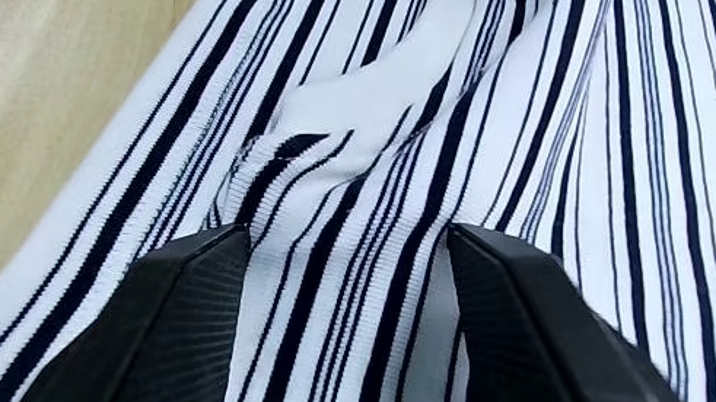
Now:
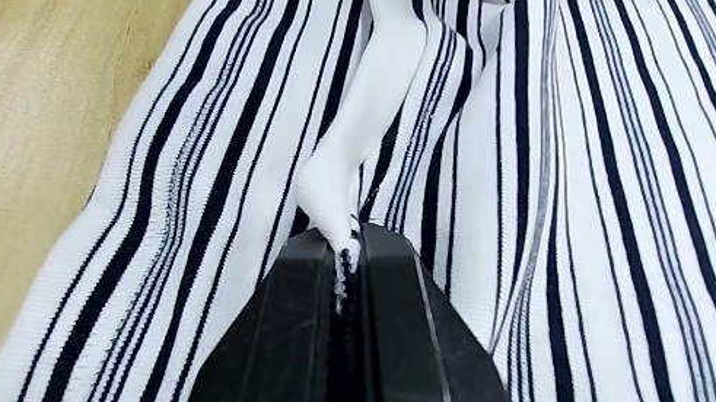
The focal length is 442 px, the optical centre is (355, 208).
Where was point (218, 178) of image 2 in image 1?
[267, 101]
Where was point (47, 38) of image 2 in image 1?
out of view
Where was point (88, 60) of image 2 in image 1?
out of view
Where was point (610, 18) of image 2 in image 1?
out of view
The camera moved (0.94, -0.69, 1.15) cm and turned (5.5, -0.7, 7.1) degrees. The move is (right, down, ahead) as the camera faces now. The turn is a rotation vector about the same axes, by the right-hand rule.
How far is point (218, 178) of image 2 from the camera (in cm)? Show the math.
In image 1: (267, 101)
Lens distortion: small
Corrected for the turn = (267, 101) rotated by (-5.5, 0.7, -7.1) degrees = (264, 156)
Disparity in x = 264 - 218 = 46 px
Pixels from centre = 264 - 355 = -91 px
Depth = (focal length * move right - pixels from centre * move ahead) / disparity = (442 * 0.94 - (-91) * 1.15) / 46 = (415.48 - (-104.65)) / 46 = 520.13 / 46 = 11.3 cm
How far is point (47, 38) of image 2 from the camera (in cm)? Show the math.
In image 1: out of view, so can't triangulate
Depth by eye: about 13.1 cm
